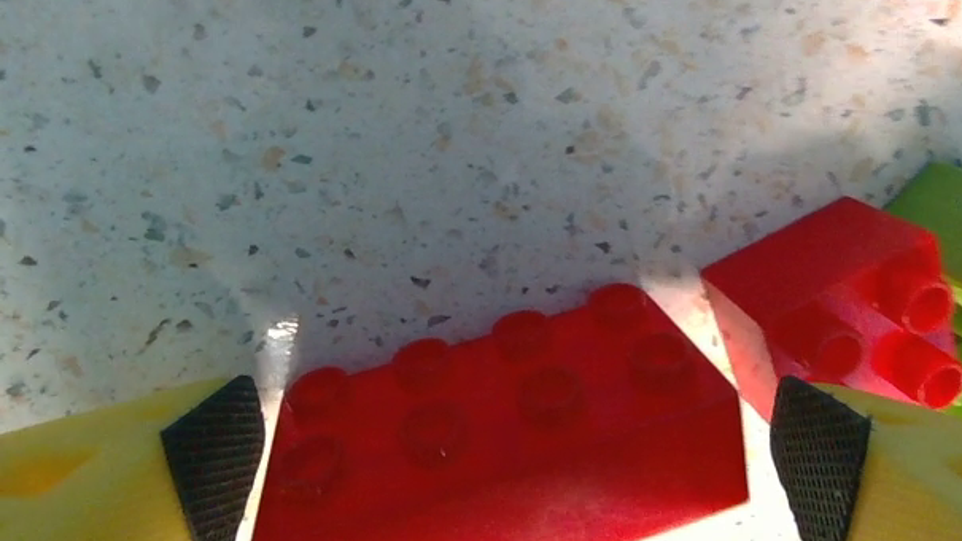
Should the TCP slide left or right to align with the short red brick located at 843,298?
right
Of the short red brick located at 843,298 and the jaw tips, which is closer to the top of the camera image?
the short red brick located at 843,298
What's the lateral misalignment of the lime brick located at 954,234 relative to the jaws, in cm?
7.2cm right
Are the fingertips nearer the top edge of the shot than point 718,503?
yes
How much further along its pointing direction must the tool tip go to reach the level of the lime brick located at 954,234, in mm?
approx. 21mm
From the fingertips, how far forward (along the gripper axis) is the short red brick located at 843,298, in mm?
approx. 11mm
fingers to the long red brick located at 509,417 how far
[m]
approx. 0.007m
